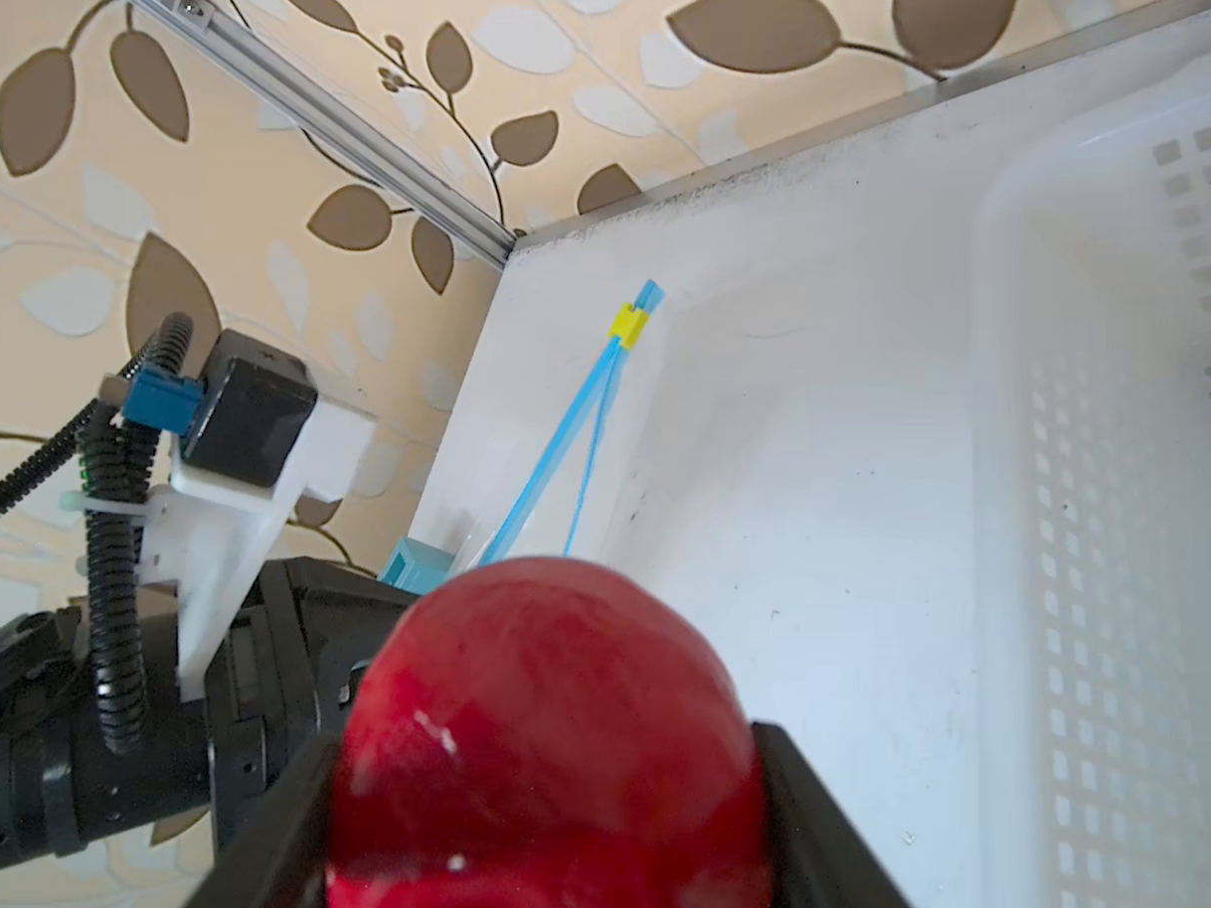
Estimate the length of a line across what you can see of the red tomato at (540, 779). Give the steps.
True size ≈ 5.0 cm
Edge pixels: (335, 779), (761, 779)
Size in pixels = 761 - 335 = 426 px
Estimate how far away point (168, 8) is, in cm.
62.7
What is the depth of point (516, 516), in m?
0.556
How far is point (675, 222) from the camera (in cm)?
57.7
